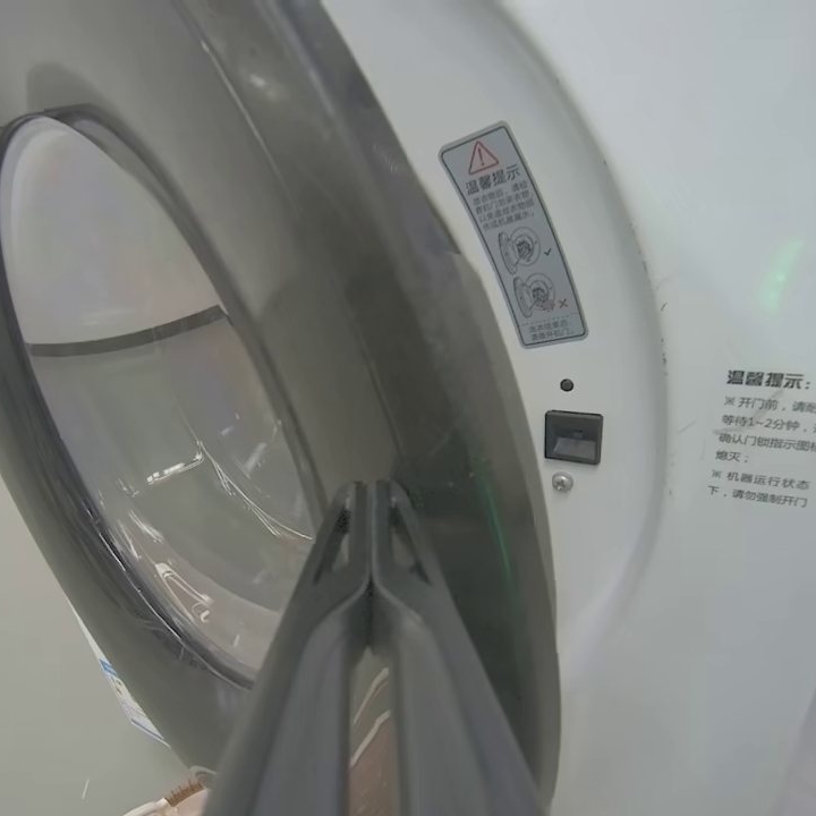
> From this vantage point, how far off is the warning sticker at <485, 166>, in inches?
around 8.6 inches
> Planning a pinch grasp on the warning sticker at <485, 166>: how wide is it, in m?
around 0.026 meters
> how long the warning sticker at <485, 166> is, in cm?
around 8.9 centimeters
